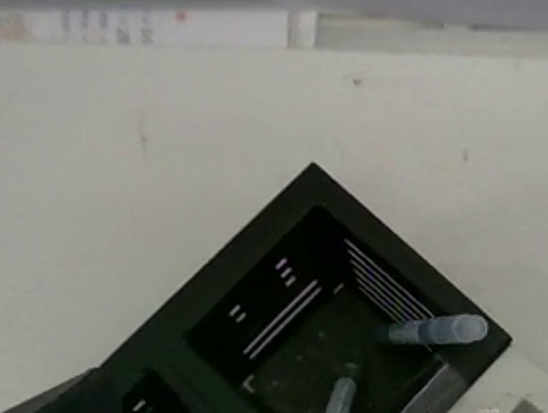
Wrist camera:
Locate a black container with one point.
209,274
